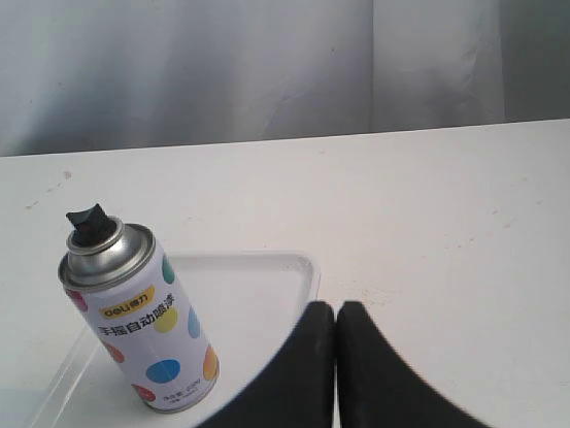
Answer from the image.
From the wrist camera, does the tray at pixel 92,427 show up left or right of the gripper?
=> Left.
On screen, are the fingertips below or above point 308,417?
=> In the image, the fingertips are above point 308,417.
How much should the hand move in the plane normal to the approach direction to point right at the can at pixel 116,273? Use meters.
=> It's 0.122 m left and 0.056 m down.
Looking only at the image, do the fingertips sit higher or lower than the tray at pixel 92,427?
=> In the image, the fingertips appear higher than the tray at pixel 92,427.
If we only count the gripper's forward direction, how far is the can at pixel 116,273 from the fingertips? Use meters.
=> About 0.168 m along the axis.
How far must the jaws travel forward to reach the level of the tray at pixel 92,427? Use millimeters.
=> Still 199 mm.
